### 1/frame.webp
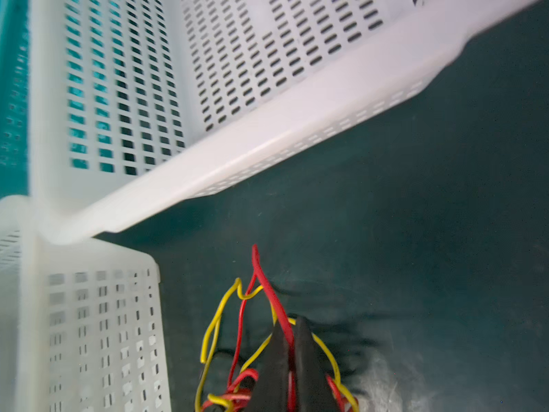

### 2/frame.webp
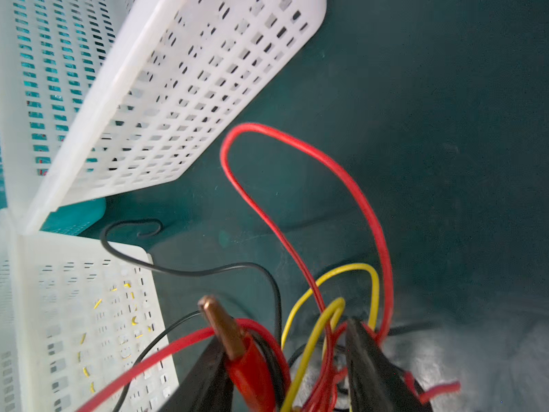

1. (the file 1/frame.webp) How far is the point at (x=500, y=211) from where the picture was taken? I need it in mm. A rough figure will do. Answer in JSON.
{"result_mm": 120}
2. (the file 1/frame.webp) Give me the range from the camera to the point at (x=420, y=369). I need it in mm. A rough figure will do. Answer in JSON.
{"result_mm": 131}
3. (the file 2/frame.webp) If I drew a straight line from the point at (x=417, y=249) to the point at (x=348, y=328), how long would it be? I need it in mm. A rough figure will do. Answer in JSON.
{"result_mm": 68}
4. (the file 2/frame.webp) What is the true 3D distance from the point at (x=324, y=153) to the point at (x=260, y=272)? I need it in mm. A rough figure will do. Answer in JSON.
{"result_mm": 97}
